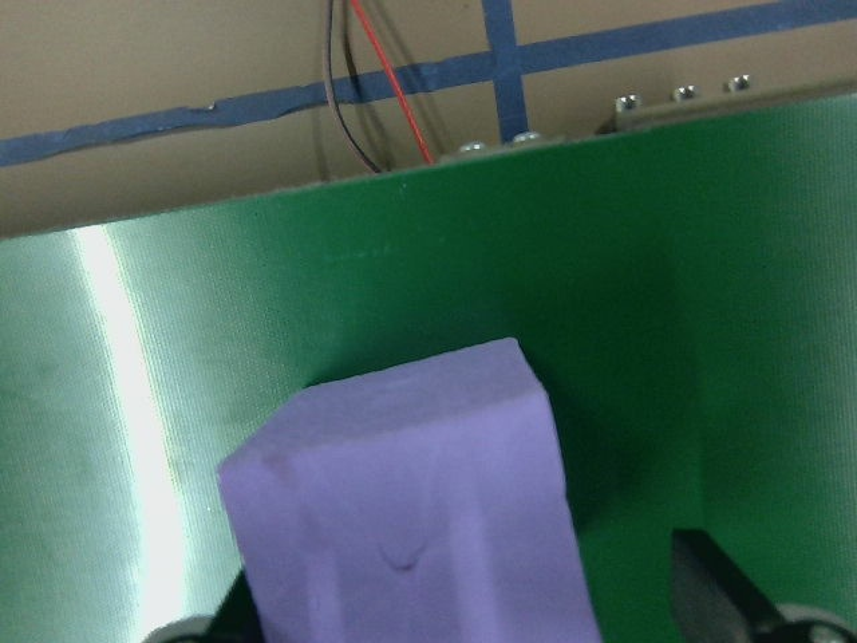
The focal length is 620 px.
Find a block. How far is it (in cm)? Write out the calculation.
Pixel: (417, 509)
Edges: (242, 556), (565, 488)
Span in pixels = sqrt((565 - 242)^2 + (556 - 488)^2) = 330 px
Real span ≈ 6.2 cm
Depth = focal length * real span / span in pixels = 620 * 6.2 / 330 = 11.6 cm
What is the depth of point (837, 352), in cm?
15.7
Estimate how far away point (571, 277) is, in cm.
15.8
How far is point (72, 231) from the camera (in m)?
0.165
